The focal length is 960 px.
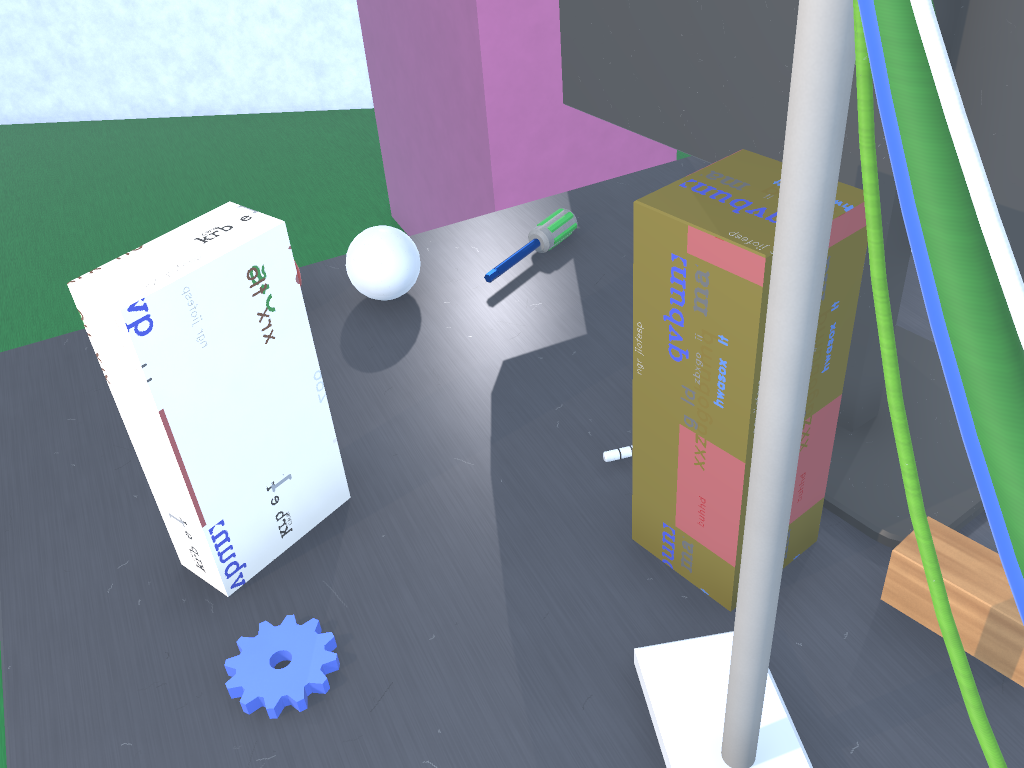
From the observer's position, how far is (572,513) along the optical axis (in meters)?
0.549

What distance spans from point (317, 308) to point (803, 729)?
1.553ft

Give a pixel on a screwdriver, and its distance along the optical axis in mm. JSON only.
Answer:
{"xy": [539, 240], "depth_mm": 778}

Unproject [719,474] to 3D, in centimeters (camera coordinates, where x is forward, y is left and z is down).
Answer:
(44.2, -9.5, 4.2)

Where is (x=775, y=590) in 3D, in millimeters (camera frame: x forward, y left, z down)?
(336, -92, 72)

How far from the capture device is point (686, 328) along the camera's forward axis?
0.416 m

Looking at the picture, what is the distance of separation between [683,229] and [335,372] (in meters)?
0.350

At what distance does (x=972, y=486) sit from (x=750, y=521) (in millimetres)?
273

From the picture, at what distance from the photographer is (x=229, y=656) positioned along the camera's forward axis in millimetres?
486

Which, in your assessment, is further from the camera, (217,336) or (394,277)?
(394,277)

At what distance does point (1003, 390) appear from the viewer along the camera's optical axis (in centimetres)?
17.4

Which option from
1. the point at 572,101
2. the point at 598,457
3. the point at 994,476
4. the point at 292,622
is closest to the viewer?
the point at 994,476

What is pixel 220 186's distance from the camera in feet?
9.529

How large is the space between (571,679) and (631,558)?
0.273 ft

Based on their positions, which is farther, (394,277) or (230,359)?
(394,277)

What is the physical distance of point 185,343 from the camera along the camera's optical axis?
439 millimetres

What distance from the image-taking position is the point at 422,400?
0.644 m

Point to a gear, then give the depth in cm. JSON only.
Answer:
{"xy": [285, 681], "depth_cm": 46.2}

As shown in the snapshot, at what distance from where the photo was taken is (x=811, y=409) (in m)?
0.444
